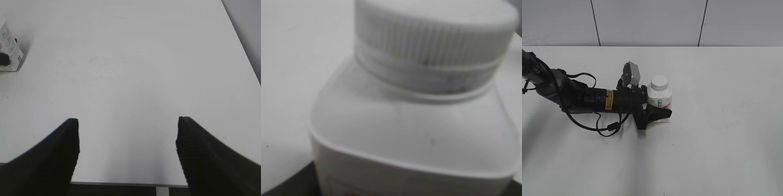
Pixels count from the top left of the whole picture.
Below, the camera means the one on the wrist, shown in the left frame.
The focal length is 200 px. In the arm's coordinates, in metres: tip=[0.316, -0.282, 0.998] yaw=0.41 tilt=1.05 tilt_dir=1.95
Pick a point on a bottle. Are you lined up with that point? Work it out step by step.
Bottle: at (8, 49)
Spot straight below the gripper: (119, 195)
Offset right in the image ≈ -0.222 m
Offset up in the image ≈ 0.252 m
Image right, in the arm's axes = (cos(yaw), sin(yaw)) = (cos(0.41), sin(0.41)) = (0.917, 0.399)
Image up, in the arm's axes = (-sin(yaw), cos(yaw)) = (-0.399, 0.917)
Move = offset right × image right + offset up × image up = -0.222 × (0.917, 0.399) + 0.252 × (-0.399, 0.917) = (-0.304, 0.143) m
New position = tip + move = (0.316, -0.282) + (-0.304, 0.143) = (0.012, -0.139) m
Length of the move = √((-0.304)² + 0.143²) = 0.336 m
Lined up (within 0.02 m)? 0.336 ≥ 0.02, so no
